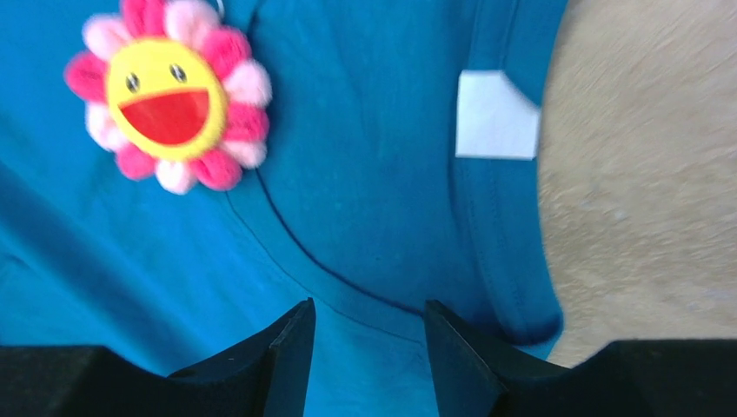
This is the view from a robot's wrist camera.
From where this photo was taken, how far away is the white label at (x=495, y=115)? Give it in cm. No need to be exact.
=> ~11 cm
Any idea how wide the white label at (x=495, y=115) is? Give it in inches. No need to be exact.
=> ~1 in
